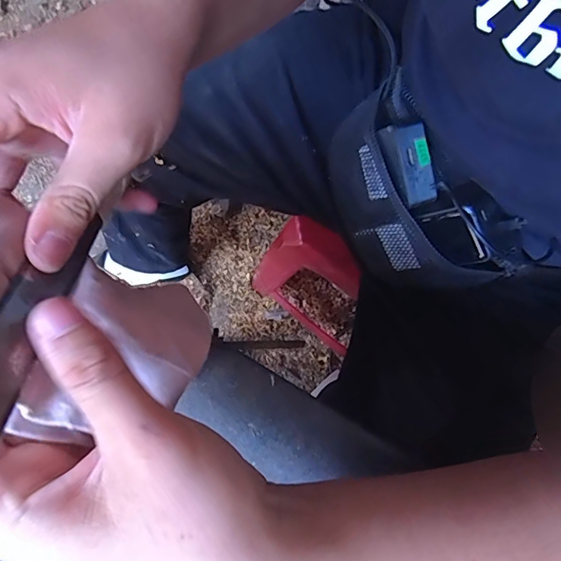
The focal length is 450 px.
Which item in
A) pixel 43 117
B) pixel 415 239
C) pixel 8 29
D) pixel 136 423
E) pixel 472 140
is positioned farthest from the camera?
pixel 8 29

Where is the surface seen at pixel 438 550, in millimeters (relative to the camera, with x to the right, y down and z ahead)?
(63, 107, 177)

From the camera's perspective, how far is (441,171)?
0.407m

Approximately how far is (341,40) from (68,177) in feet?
1.256

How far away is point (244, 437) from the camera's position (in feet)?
0.845

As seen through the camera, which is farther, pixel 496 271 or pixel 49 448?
pixel 496 271

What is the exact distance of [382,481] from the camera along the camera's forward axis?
212 mm

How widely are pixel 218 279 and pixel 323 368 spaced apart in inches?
11.90

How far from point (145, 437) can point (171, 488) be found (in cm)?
1.8

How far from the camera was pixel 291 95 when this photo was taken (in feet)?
1.567

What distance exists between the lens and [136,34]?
0.620ft

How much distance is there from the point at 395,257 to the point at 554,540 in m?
0.278

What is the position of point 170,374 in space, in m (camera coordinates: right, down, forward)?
(-0.045, 0.038, 0.183)

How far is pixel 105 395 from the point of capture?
0.146 m

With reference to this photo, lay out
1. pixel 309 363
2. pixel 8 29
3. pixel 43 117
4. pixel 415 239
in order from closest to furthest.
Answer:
pixel 43 117
pixel 415 239
pixel 309 363
pixel 8 29

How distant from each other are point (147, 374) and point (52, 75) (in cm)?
12.3

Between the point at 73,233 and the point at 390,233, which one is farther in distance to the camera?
the point at 390,233

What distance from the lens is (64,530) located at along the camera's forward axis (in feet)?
0.460

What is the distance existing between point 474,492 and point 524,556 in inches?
1.21

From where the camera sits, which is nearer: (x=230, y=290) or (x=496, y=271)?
(x=496, y=271)

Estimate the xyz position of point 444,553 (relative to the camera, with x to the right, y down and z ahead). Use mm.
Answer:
(65, 108, 178)

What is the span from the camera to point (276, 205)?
0.572m

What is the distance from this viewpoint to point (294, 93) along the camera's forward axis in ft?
1.570
